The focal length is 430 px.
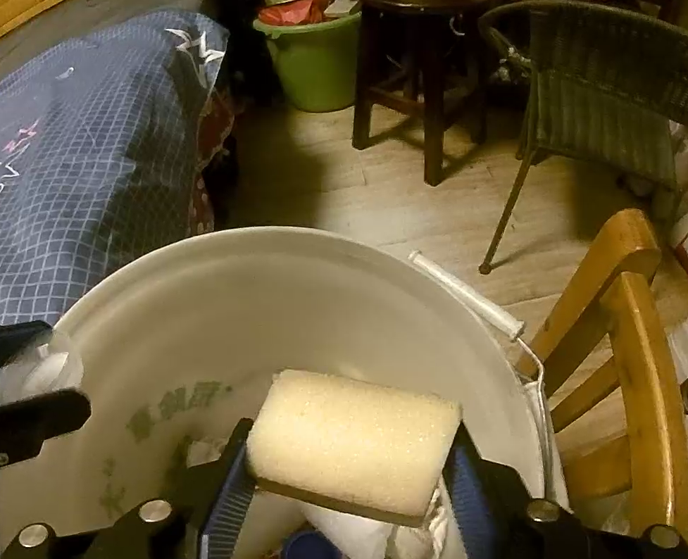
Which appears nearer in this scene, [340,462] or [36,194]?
[340,462]

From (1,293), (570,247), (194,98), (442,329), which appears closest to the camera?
(442,329)

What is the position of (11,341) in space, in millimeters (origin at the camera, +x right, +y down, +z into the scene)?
(-138, 22, 139)

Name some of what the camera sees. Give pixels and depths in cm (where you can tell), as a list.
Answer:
- wicker chair [619, 98]
- blue cap [309, 555]: 24.4 cm
- yellow sponge [351, 443]: 9.7 cm
- wooden chair [626, 365]: 19.3 cm
- white bucket [224, 295]: 24.3 cm

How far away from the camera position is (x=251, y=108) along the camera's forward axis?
49.42 inches

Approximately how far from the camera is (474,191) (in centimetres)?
98.3

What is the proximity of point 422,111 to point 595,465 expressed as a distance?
88.1 centimetres

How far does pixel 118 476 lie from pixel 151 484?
3.8 centimetres

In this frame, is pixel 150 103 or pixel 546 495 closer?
pixel 546 495

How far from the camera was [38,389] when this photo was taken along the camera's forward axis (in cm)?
13.3

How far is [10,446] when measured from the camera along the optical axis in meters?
0.102

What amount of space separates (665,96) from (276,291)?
54.7cm

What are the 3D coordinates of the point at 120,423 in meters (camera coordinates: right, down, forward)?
(-0.145, 0.090, 0.241)

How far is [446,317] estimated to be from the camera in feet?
0.629

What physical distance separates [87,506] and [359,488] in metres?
0.208

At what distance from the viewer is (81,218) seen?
0.303 m

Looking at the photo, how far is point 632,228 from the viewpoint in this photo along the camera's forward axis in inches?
7.83

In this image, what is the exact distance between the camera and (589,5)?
0.352 meters
